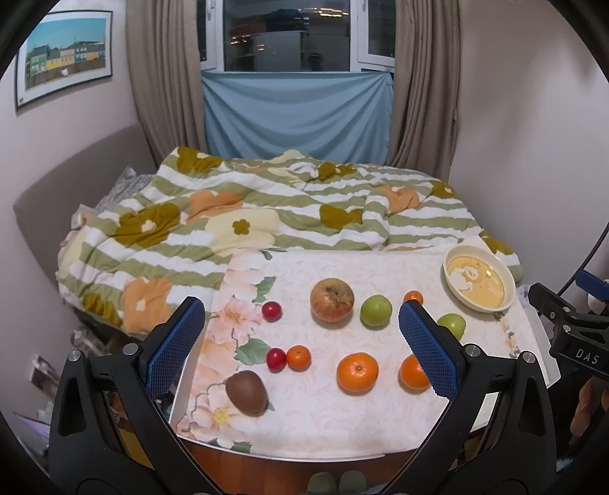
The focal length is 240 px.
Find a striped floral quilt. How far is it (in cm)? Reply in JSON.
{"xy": [243, 214], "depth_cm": 87.8}
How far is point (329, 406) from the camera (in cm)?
25.6
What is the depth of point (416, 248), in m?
0.74
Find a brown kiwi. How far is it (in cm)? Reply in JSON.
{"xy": [246, 391], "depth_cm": 23.9}
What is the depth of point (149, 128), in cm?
123.2
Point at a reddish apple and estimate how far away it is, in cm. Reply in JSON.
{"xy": [332, 305], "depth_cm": 33.6}
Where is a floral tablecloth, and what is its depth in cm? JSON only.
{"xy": [304, 415], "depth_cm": 24.6}
